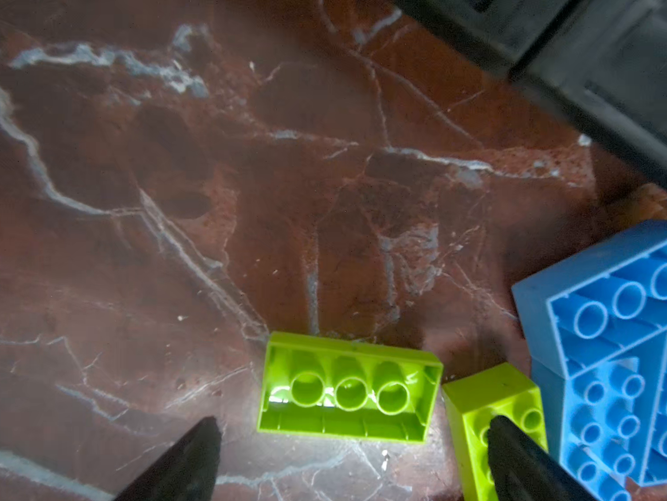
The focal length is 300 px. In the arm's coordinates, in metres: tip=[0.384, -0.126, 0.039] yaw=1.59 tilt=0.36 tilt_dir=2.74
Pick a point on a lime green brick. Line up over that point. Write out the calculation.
Lime green brick: at (345, 389)
Going straight down, the gripper lands at: (347, 405)
Gap right in the picture ≈ -0.001 m
Gap up in the picture ≈ 0.004 m
Picture right, in the arm's axes = (cos(yaw), sin(yaw)) = (cos(1.59), sin(1.59)) = (-0.019, 1.000)
Picture up, in the arm's axes = (-sin(yaw), cos(yaw)) = (-1.000, -0.019)
Move = gap right · picture right + gap up · picture up = -0.001 · (-0.019, 1.000) + 0.004 · (-1.000, -0.019) = (-0.004, -0.001) m
Goal = tip + move = (0.384, -0.126) + (-0.004, -0.001) = (0.380, -0.127) m
Length of the move = √((-0.004)² + (-0.001)²) = 0.004 m
Lined up before the move (within 0.02 m)? 0.004 < 0.02, so yes
